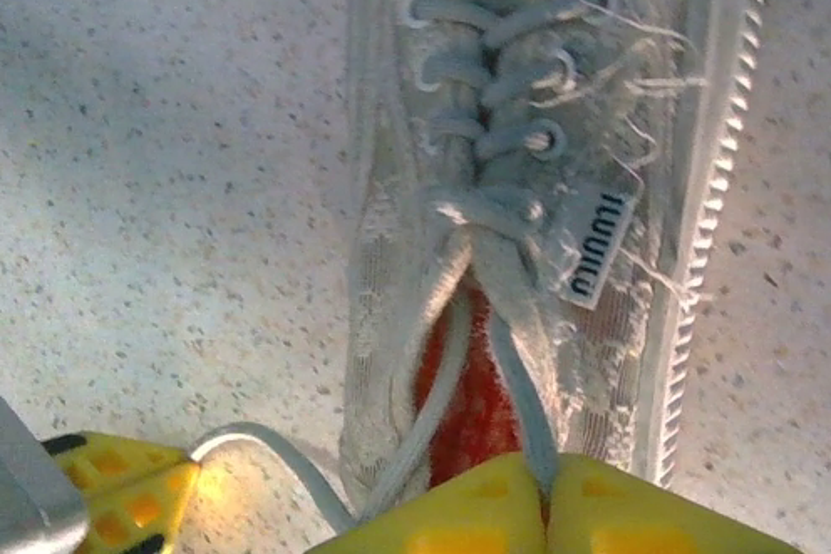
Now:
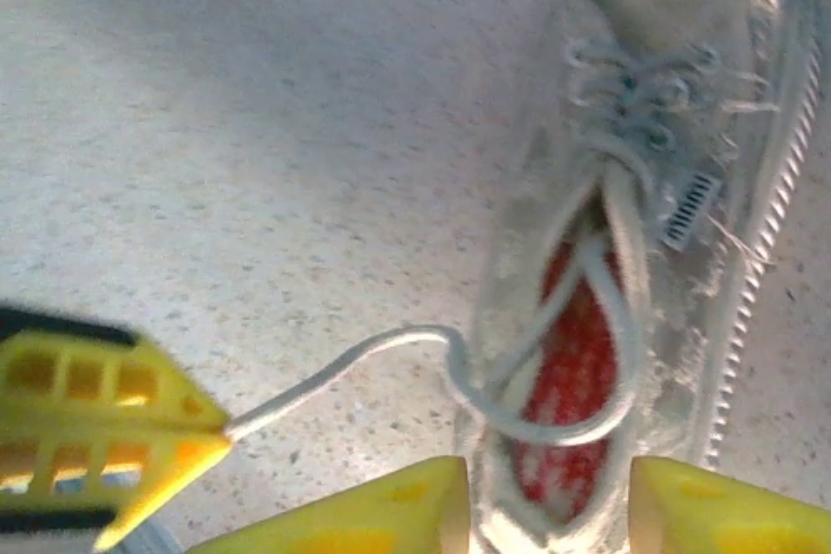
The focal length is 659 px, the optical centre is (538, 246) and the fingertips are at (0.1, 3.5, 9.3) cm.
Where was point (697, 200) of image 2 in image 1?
[607, 231]
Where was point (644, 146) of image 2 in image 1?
[522, 171]
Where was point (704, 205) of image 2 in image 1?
[616, 236]
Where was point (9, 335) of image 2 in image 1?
out of view
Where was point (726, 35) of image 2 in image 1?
out of view
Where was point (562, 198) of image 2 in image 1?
[418, 274]
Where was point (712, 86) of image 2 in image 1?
[610, 46]
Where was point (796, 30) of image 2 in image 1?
out of view
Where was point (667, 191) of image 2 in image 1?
[564, 239]
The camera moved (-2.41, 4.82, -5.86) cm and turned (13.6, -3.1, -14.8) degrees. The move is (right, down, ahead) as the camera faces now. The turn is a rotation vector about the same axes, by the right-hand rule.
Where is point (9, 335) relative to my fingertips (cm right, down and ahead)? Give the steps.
Match in image 1: out of view, so can't triangulate
Depth ≈ 14.5 cm
Right of the camera ≈ -11.8 cm
Down from the camera ≈ 2.0 cm
From the fingertips = (right, down, depth) - fingertips = (-11.8, 2.0, 14.5) - (0.1, 3.5, 9.3) = (-11.9, -1.5, 5.2) cm
Between the fingers? no
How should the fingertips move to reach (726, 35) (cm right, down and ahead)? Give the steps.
Match in image 1: out of view, so can't triangulate
Depth ≈ 19.9 cm
Right of the camera = (x - centre x) × depth / focal length = (726 - 538) × 19.9 / 659 = 5.7 cm
Down from the camera = (y - centre y) × depth / focal length = (35 - 246) × 19.9 / 659 = -6.4 cm
From the fingertips = (right, down, depth) - fingertips = (5.7, -6.4, 19.9) - (0.1, 3.5, 9.3) = (5.6, -9.9, 10.6) cm
Between the fingers? no
